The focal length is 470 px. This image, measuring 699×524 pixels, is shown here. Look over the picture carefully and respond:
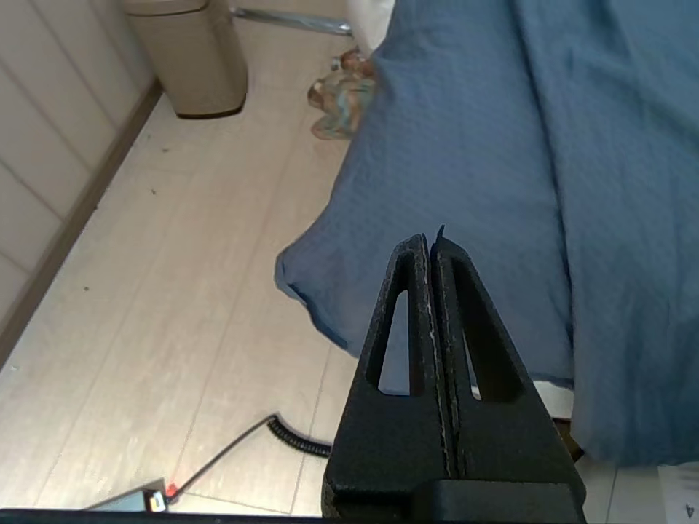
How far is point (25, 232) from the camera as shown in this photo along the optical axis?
0.969 metres

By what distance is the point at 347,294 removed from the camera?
1.295ft

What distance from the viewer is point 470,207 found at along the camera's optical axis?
30.7 centimetres

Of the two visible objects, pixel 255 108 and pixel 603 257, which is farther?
pixel 255 108

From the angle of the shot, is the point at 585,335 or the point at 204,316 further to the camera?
the point at 204,316

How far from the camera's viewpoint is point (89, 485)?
849 mm

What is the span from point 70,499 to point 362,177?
848mm

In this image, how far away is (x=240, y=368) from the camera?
0.916 m

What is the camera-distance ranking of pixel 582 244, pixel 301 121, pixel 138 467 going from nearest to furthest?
pixel 582 244 < pixel 138 467 < pixel 301 121

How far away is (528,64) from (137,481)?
0.887 metres

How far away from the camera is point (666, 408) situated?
362 mm

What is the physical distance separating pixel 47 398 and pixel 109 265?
0.282m

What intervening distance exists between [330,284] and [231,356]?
59.5 centimetres

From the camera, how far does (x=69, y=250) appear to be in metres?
1.066

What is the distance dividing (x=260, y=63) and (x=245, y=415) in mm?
897

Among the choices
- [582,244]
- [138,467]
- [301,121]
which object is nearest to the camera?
[582,244]

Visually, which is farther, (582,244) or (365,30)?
(365,30)

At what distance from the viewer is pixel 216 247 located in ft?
3.397

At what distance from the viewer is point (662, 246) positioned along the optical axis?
282 mm

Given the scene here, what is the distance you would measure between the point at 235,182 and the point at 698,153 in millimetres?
955

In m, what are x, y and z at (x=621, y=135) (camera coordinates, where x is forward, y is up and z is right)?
(0.306, 0.086, 0.184)

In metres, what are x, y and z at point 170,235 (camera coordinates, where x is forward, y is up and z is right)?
(1.056, 0.057, -0.387)

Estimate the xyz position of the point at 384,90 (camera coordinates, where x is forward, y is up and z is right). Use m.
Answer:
(0.367, 0.133, 0.027)
